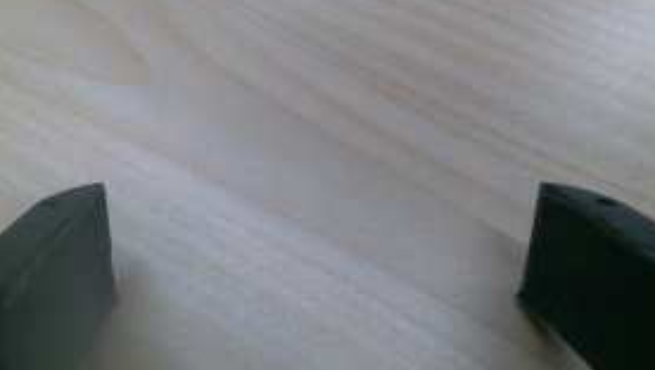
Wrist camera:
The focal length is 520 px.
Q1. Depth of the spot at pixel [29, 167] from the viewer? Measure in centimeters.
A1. 10.9 centimeters

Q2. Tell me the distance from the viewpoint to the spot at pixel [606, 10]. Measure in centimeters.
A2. 14.5 centimeters

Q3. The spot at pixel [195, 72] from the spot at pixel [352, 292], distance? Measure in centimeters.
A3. 6.6 centimeters

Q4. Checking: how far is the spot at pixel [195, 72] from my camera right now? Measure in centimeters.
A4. 12.5 centimeters

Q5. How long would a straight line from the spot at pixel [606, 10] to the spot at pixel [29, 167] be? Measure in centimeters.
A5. 15.2 centimeters

